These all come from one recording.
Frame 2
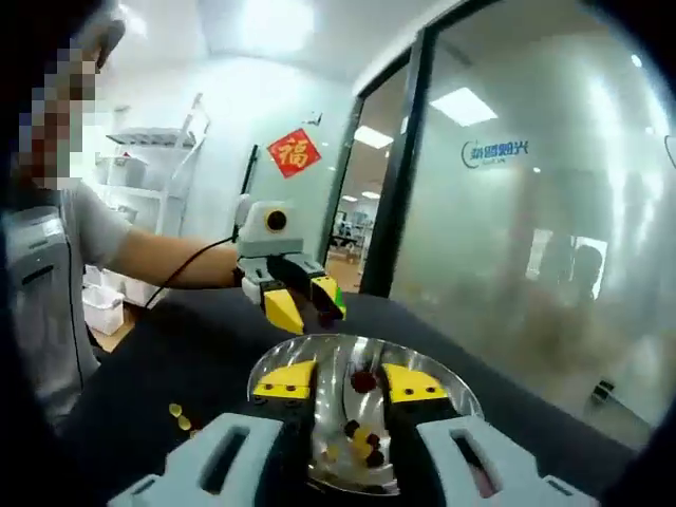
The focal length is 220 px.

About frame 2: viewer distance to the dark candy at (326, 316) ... 21 centimetres
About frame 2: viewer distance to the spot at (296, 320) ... 18 centimetres
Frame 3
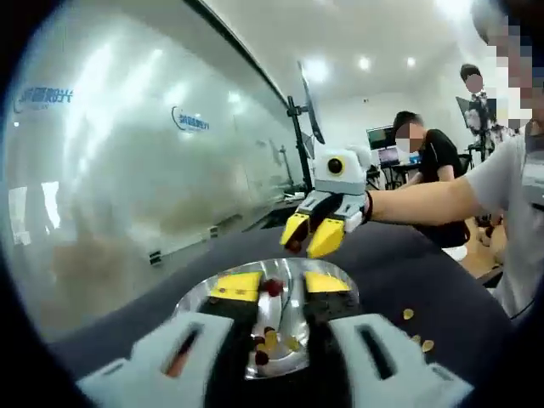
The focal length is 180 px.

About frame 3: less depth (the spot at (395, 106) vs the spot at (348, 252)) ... the spot at (348, 252)
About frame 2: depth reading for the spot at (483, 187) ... 51 centimetres
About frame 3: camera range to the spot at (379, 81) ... 233 centimetres
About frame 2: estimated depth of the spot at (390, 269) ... 92 centimetres
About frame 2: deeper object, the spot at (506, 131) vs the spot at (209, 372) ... the spot at (506, 131)
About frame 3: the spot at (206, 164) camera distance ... 75 centimetres
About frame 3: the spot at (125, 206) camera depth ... 36 centimetres
